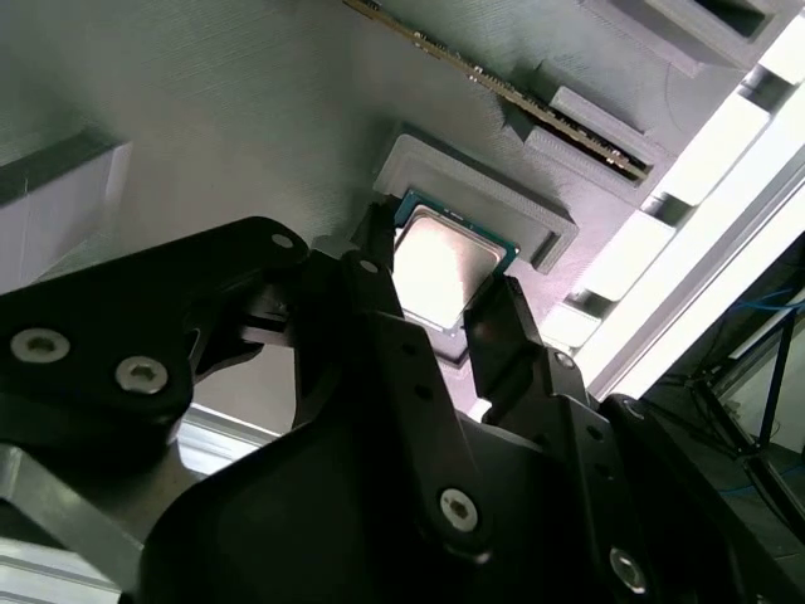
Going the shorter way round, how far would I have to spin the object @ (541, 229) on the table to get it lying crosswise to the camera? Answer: 27°.
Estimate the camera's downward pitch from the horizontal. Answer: 58°.
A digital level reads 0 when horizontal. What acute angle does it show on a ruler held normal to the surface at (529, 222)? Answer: 84°.
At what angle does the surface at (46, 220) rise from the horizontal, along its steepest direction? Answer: 89°.
